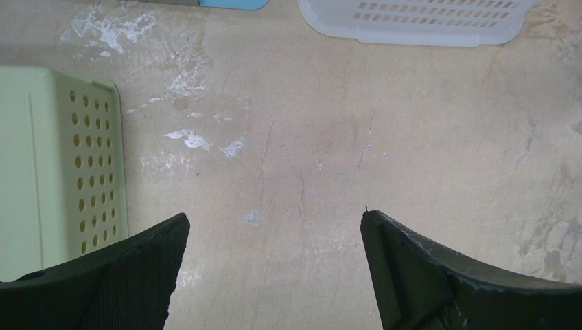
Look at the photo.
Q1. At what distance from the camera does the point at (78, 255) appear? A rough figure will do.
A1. Approximately 0.20 m.

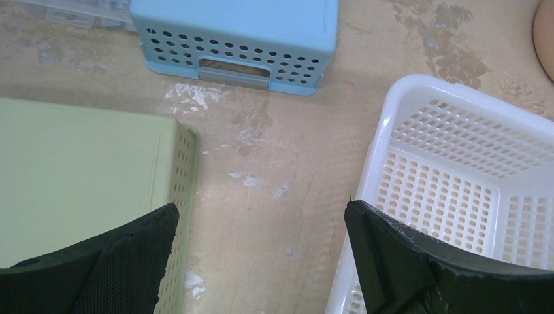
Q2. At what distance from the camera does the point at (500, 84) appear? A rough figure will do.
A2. Approximately 0.40 m.

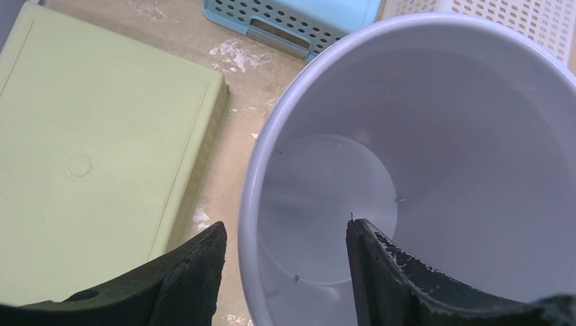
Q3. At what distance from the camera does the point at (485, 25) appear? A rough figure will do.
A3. Approximately 0.19 m.

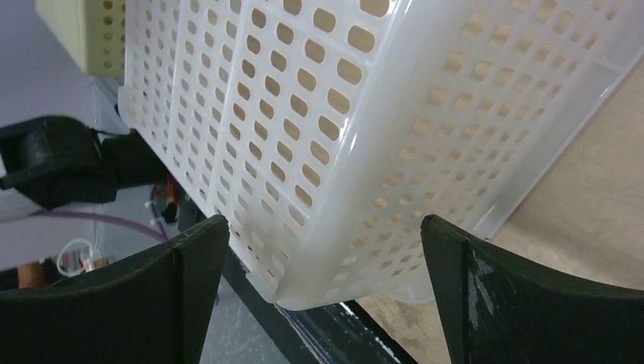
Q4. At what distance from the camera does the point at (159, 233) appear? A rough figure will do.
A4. Approximately 0.49 m.

